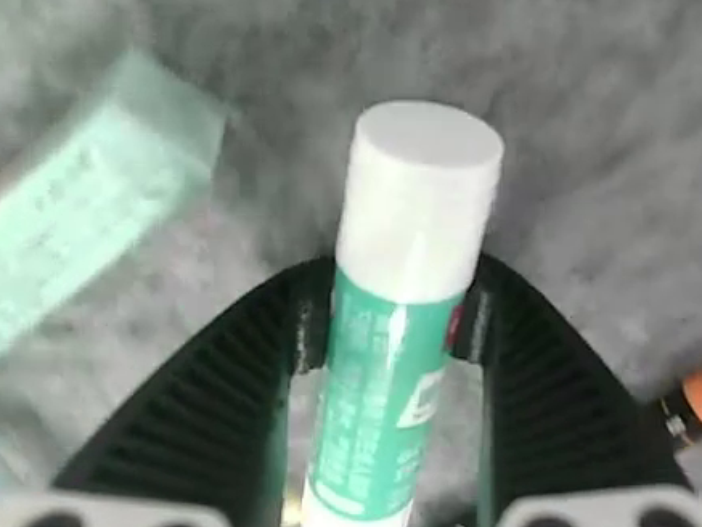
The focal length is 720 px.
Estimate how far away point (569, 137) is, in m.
0.108
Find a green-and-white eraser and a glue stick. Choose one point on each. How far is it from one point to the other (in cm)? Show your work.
Green-and-white eraser: pixel (135, 148), depth ~ 8.9 cm
Glue stick: pixel (424, 163), depth ~ 8.9 cm
Offset in the image plane ~ 3.6 cm
Depth offset = 8.9 - 8.9 = 0.0 cm
Total distance = sqrt(offset in the image plane**2 + depth offset**2) = sqrt(3.6**2 + 0.0**2) = 3.6 cm
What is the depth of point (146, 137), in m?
0.089
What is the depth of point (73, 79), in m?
0.100
